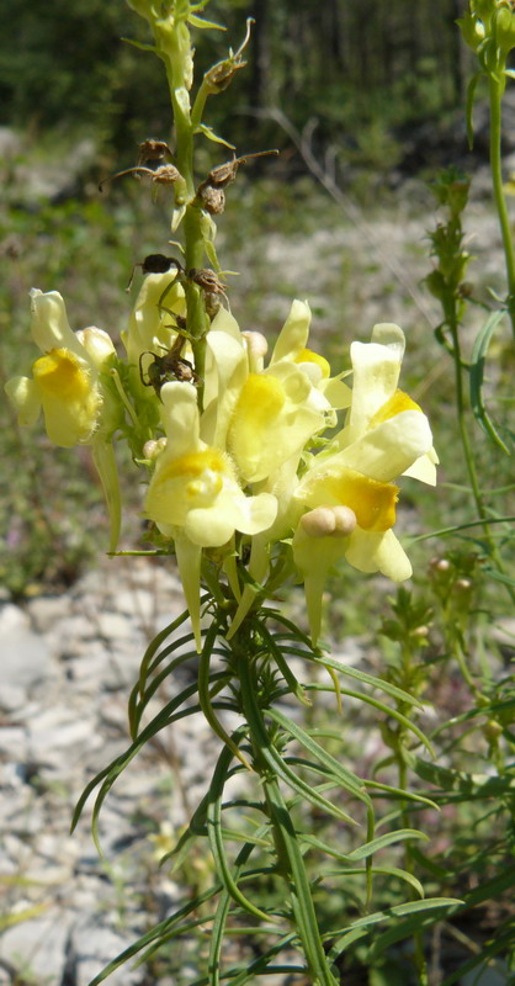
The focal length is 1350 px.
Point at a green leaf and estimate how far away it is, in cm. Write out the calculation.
Location: (217, 825)
Opposite edges: (234, 731), (249, 913)
Size in the image = √((249 - 234)² + (913 - 731)²) = 183 px
Real size ≈ 2.2 cm
Depth = focal length · real size / size in the image = 1350 · 2.2 / 183 = 16.2 cm
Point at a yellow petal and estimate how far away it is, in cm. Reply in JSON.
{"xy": [378, 555], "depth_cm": 16.0}
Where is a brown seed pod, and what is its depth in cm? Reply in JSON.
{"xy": [154, 174], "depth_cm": 15.0}
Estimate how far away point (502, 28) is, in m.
0.188
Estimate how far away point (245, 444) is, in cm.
15.7
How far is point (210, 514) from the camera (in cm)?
14.9
